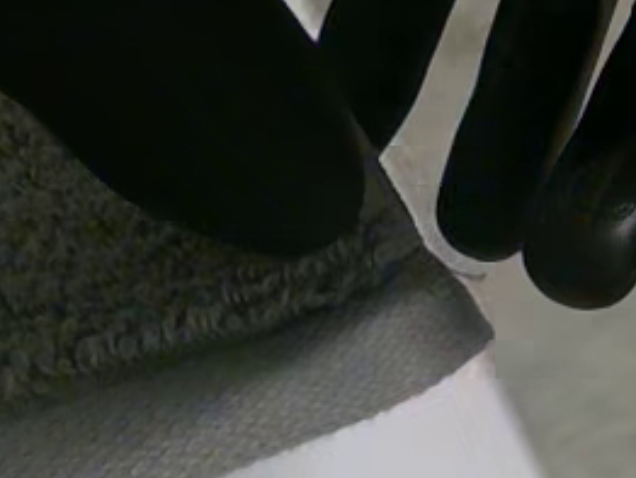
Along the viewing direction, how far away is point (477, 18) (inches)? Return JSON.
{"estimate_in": 21.5}
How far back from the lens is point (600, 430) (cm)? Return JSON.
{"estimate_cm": 53.5}
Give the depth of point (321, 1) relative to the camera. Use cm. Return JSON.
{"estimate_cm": 58.4}
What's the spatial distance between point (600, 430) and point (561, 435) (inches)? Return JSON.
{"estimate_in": 0.9}
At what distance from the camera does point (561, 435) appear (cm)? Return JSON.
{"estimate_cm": 54.4}
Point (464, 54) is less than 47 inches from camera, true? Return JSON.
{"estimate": true}
